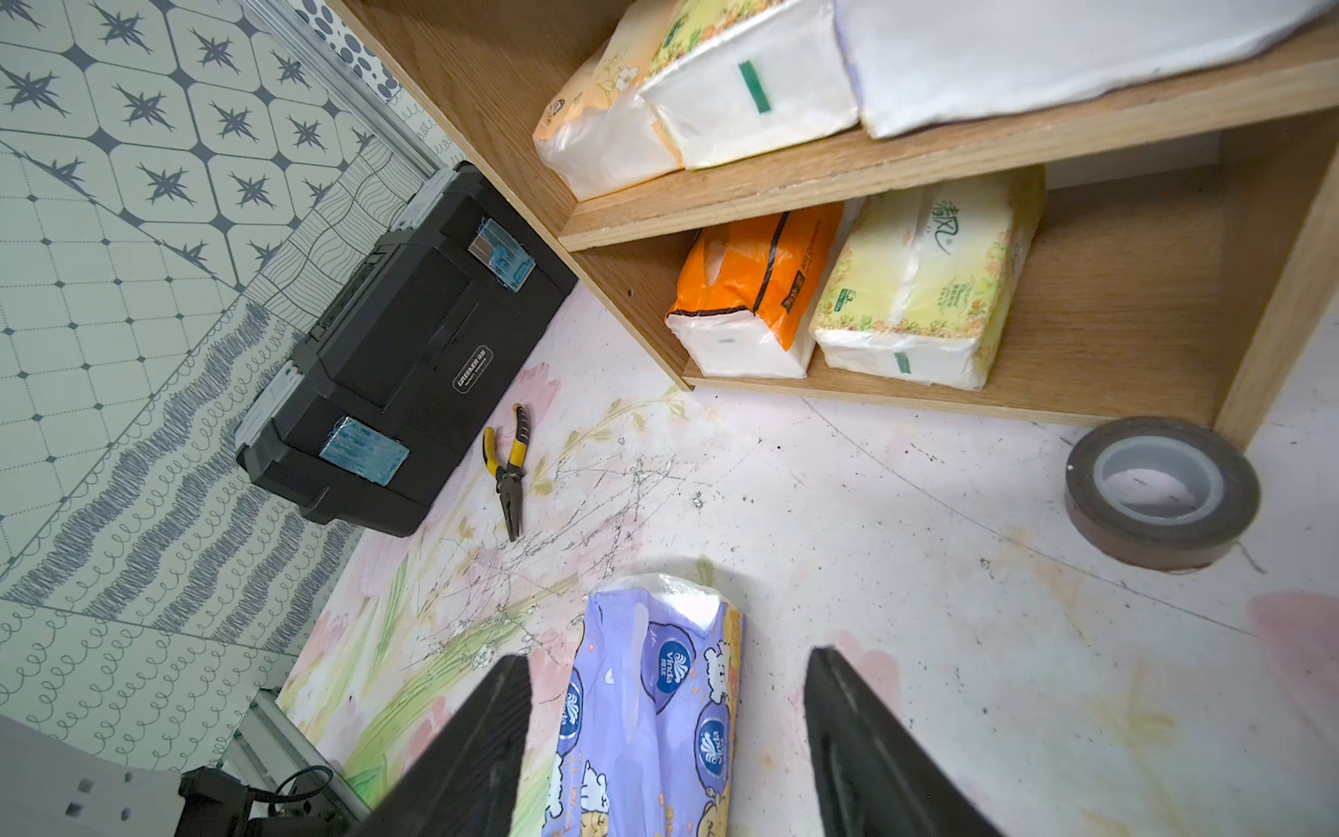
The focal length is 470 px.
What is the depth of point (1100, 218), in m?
0.264
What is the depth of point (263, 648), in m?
0.597
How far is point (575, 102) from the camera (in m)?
0.251
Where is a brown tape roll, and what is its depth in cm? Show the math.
Pixel: (1151, 538)
Endpoints: (1150, 568), (1173, 419)
Span in pixels = √((1173 - 1150)² + (568 - 419)²) = 151 px
True span ≈ 6.0 cm
Depth = focal length × true span / span in pixels = 470 × 6.0 / 151 = 18.7 cm
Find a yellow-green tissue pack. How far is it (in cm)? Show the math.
Pixel: (918, 291)
Endpoints: (849, 238), (1013, 291)
Span in pixels = √((1013 - 849)² + (291 - 238)²) = 172 px
True span ≈ 9.5 cm
Depth = focal length × true span / span in pixels = 470 × 9.5 / 172 = 26.0 cm
